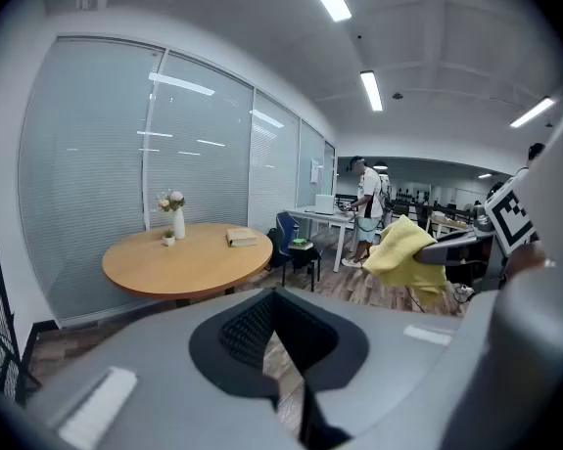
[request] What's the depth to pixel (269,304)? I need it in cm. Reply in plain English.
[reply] From where the picture was taken, pixel (269,304) is about 10 cm away.
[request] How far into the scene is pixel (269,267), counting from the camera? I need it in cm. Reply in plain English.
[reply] The z-distance from the camera to pixel (269,267) is 203 cm.
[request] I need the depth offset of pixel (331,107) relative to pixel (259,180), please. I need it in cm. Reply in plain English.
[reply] The distance from the camera to pixel (331,107) exceeds that to pixel (259,180) by 129 cm.
